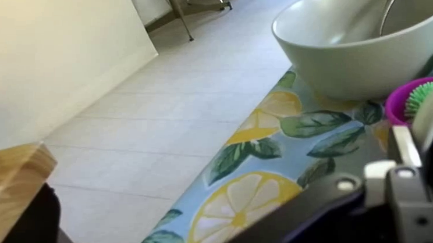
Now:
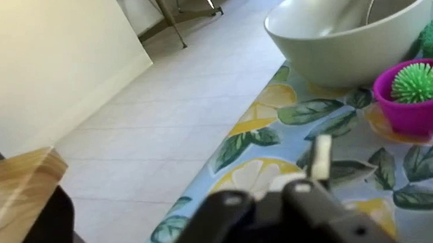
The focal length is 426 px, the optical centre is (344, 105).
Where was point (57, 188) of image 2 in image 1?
[43, 186]
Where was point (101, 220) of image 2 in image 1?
[95, 210]
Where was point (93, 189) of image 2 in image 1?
[89, 178]
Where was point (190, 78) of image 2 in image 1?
[194, 72]
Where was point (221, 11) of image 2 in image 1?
[230, 6]
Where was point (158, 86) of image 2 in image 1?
[161, 78]
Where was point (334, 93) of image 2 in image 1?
[342, 106]
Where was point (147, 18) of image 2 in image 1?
[155, 9]
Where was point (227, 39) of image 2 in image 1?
[234, 34]
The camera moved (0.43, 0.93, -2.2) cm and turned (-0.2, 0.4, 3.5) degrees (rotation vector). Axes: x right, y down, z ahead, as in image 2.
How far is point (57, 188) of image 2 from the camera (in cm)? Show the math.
In image 1: (43, 186)
Lens distortion: small
With the camera's turn undone = (43, 186) rotated by (0.2, -0.4, -3.5) degrees = (44, 203)
Parallax in y = 203 - 188 = 15 px
Pixels from centre = 203 - 105 = 98 px
Depth = (focal length * move down - pixels from centre * move ahead) / parallax = (426 * 0.93 - 98 * (-2.2)) / 15 = (396.18 - (-215.6)) / 15 = 611.78 / 15 = 40.8 cm
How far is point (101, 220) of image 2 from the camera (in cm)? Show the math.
In image 1: (95, 210)
Lens distortion: small
With the camera's turn undone = (95, 210) rotated by (0.2, -0.4, -3.5) degrees = (98, 224)
Parallax in y = 224 - 220 = 4 px, too small to triangulate
Depth: about 155.8 cm
